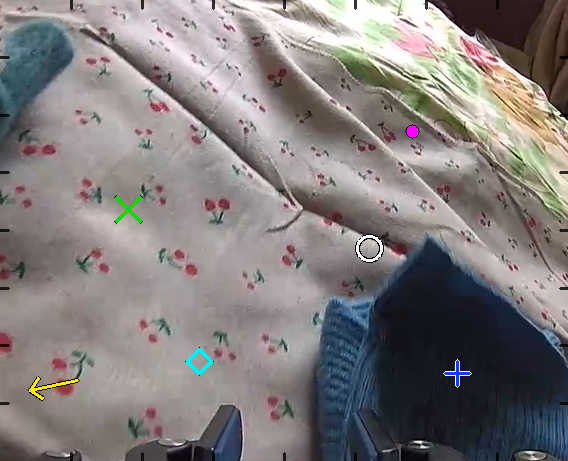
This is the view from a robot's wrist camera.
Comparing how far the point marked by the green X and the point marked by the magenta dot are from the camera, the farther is the point marked by the magenta dot.
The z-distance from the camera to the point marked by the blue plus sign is 0.209 m.
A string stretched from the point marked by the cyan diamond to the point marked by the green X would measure 0.069 m.
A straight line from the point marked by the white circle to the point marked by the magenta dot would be 0.170 m long.
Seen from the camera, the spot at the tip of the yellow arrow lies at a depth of 0.135 m.
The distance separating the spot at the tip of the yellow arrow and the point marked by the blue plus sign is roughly 0.171 m.
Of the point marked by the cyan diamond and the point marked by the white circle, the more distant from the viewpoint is the point marked by the white circle.
